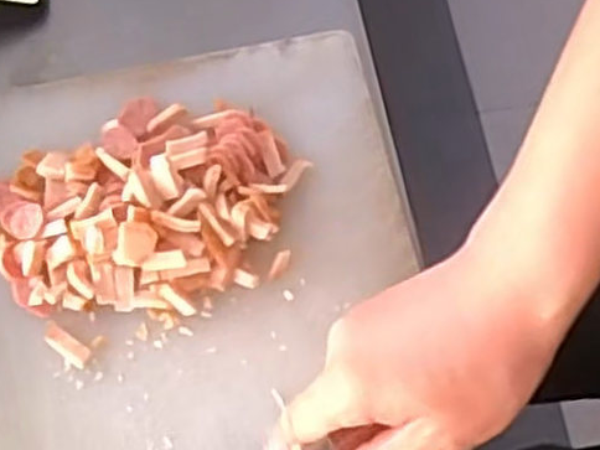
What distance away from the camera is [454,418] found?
1.446ft

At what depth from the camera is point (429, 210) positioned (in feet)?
4.992

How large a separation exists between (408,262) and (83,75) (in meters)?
0.256

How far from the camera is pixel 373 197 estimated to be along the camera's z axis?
62.4 cm

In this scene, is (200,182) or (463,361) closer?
(463,361)

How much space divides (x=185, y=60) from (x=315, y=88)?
0.309ft

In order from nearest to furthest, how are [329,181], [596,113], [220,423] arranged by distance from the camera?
[596,113], [220,423], [329,181]

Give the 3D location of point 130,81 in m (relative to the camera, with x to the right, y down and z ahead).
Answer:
(-0.118, -0.100, 0.635)

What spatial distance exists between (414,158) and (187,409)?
3.471 feet

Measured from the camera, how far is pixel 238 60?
0.651 meters

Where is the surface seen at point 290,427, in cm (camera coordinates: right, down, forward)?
(-0.6, 10.4, 48.3)

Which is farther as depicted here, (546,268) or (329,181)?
(329,181)

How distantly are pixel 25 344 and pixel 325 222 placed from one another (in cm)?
20.9

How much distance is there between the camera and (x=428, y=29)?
6.472 feet

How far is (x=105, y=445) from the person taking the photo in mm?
558

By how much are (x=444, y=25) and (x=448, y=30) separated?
15 millimetres

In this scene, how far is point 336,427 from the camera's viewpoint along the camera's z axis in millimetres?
459

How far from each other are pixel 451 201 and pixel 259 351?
0.998 m

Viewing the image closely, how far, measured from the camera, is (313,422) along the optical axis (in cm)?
46.5

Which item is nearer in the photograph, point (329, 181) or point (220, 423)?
point (220, 423)

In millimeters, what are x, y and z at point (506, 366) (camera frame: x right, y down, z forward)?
(91, 63, 432)

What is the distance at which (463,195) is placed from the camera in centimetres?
153.9

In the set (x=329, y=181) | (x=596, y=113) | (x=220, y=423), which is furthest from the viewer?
(x=329, y=181)
